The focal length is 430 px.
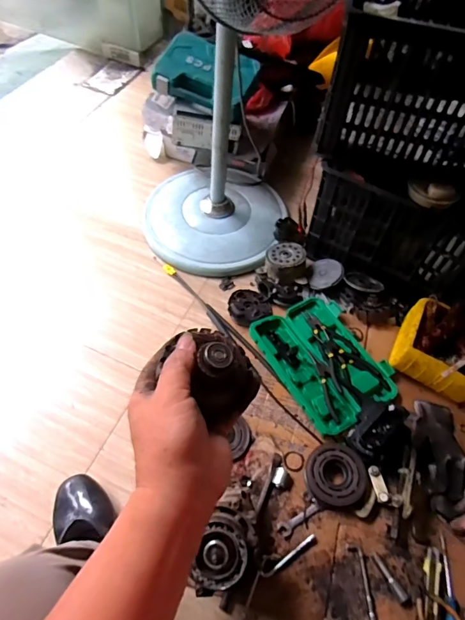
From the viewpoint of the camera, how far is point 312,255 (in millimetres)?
1173

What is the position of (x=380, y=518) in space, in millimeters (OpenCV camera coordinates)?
(277, 390, 800)

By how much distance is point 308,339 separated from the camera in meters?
0.976

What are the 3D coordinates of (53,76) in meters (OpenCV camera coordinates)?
(-0.689, -0.898, 1.642)

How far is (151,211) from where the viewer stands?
1.198 meters

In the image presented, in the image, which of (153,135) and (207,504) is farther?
(153,135)

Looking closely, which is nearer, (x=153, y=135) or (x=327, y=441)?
(x=327, y=441)

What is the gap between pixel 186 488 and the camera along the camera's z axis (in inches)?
10.86

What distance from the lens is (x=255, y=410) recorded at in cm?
89.1

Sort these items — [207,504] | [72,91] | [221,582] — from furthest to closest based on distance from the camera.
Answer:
[72,91] > [221,582] > [207,504]

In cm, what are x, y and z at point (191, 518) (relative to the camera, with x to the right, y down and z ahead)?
(-2.7, 13.6, 27.8)

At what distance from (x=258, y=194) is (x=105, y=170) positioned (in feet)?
1.655

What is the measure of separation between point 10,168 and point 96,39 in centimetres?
76.3

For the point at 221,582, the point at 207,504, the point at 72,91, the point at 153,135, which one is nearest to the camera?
the point at 207,504

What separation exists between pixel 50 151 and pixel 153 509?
4.735ft

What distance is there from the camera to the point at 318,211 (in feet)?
3.351

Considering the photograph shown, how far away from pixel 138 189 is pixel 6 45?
1480mm

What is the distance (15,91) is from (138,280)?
104.2 cm

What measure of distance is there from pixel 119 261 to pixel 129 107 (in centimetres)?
73.9

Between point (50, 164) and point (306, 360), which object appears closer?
point (306, 360)

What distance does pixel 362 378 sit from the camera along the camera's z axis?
0.940m

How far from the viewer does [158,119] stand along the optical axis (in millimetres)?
1254

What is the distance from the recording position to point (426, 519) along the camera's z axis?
803 mm
